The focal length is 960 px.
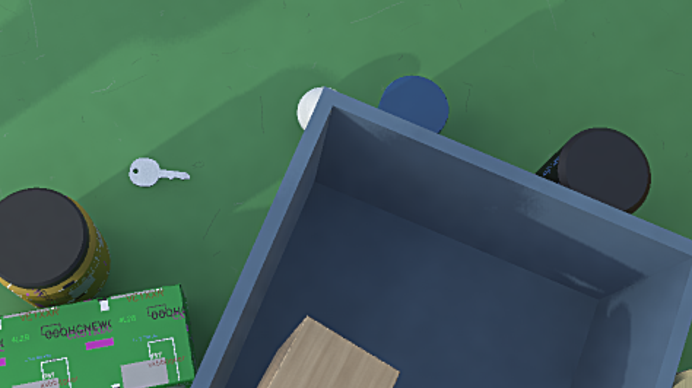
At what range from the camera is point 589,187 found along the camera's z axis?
641mm

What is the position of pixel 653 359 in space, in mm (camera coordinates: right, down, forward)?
(188, 101, 581)

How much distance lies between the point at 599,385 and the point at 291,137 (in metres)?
0.299

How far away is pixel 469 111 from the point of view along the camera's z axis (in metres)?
0.779

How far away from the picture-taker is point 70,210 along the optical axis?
0.626 m

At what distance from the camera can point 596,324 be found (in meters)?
0.724

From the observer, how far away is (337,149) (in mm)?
657

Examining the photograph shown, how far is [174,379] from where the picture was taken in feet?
2.076

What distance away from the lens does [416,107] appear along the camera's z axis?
0.706 metres

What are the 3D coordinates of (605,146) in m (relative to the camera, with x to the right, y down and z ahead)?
(0.177, -0.032, 0.650)

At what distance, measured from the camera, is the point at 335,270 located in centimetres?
73.0

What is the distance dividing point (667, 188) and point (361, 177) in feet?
0.875

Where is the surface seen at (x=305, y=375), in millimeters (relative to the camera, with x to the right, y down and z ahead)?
(-22, 99, 522)

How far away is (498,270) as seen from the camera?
74.2 cm
